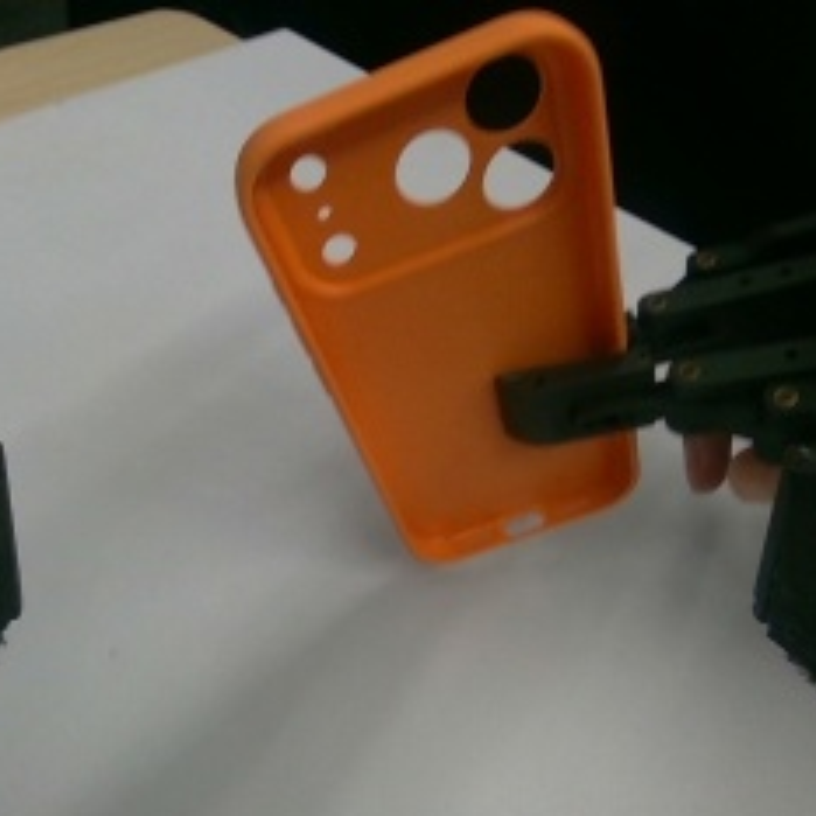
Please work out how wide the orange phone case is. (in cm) 7.7 cm
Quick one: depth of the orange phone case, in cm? 17.8 cm
